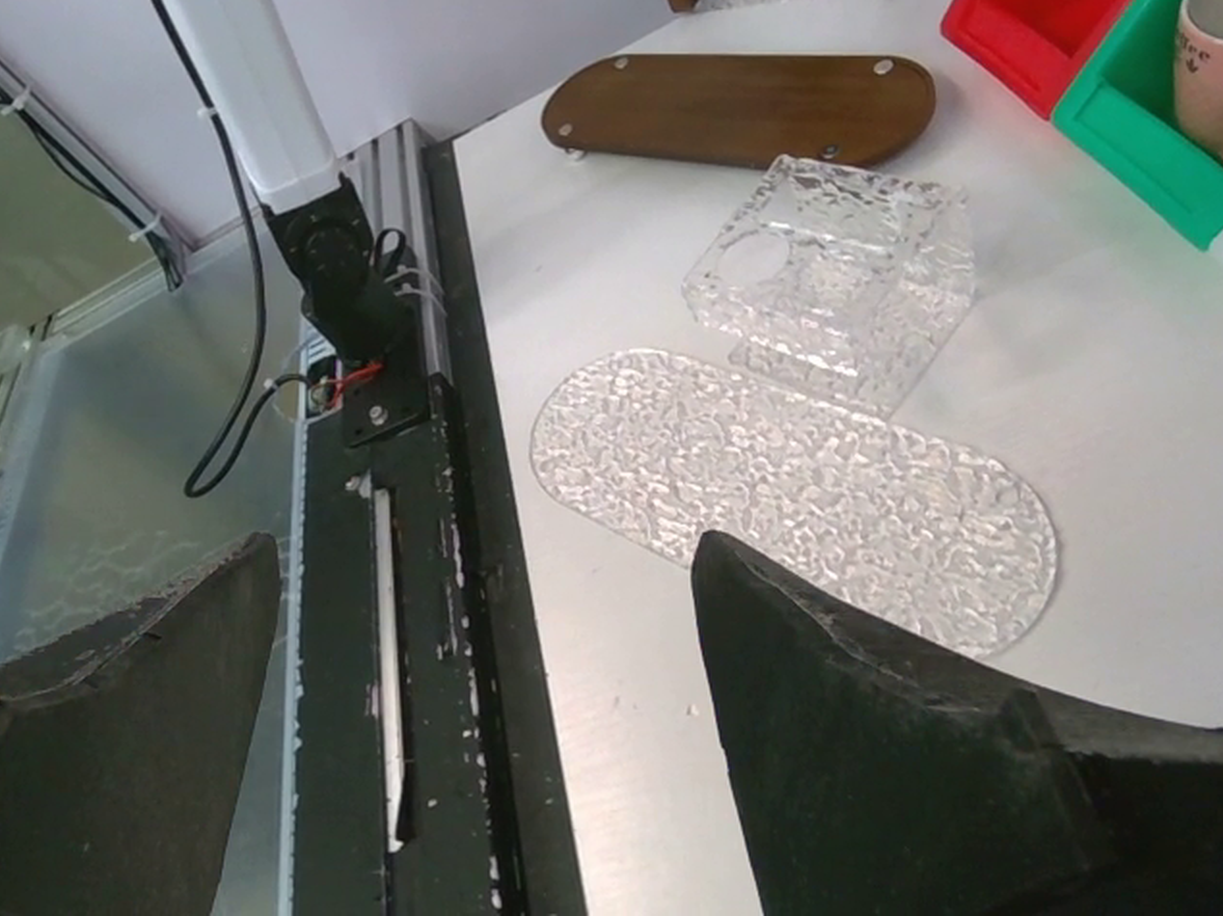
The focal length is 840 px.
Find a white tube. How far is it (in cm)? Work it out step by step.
Position in the image: (230, 27)
Edge pixels: (215, 104), (295, 63)
Span in the image = sqrt((295 - 215)^2 + (104 - 63)^2) = 90 px
Real span ≈ 5.3 cm
Distance from the camera = focal length * real span / span in the image = 840 * 5.3 / 90 = 49.5 cm
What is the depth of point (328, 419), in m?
0.637
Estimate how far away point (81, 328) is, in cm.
94.9
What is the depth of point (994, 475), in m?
0.388
